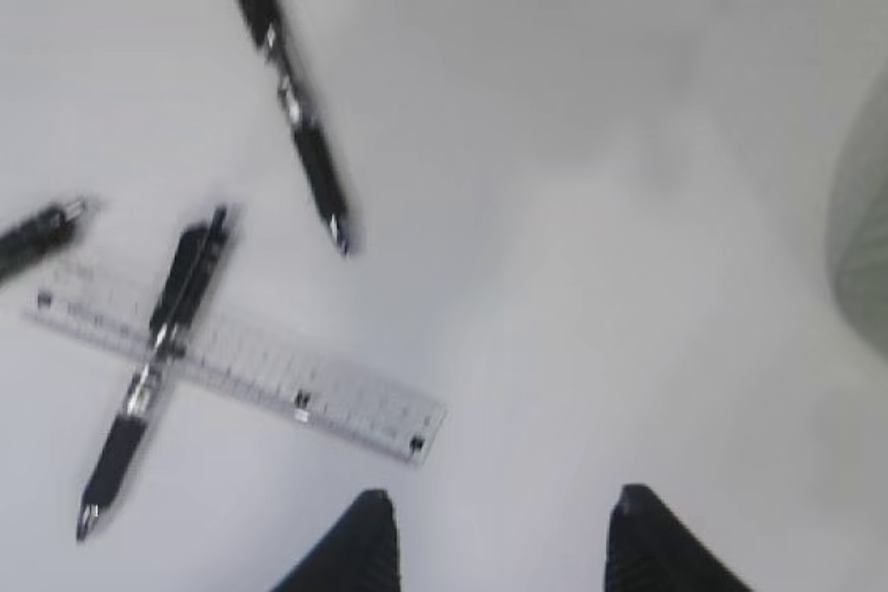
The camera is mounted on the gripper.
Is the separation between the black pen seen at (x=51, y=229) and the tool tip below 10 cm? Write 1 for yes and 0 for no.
0
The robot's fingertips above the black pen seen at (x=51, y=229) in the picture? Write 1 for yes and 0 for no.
0
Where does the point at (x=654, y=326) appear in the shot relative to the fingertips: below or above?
above
